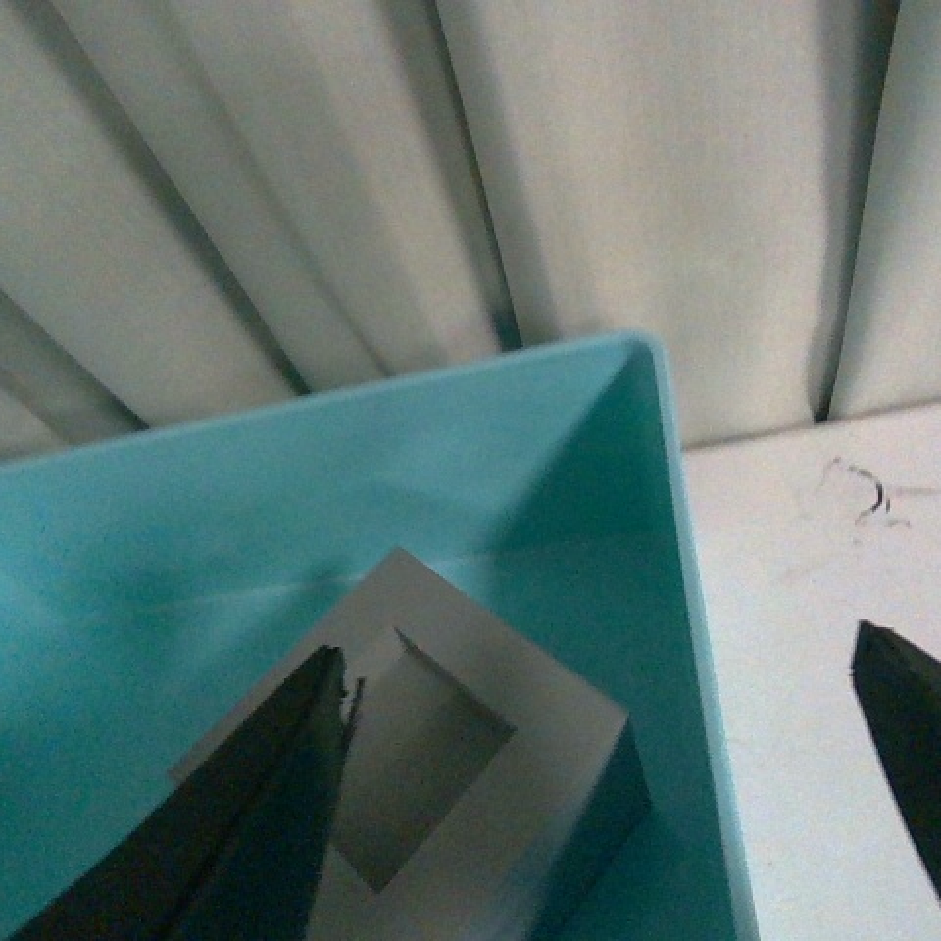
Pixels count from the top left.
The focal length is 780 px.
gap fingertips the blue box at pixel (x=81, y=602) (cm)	34.8
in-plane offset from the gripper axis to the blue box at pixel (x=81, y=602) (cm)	left by 21.2 / down by 16.9
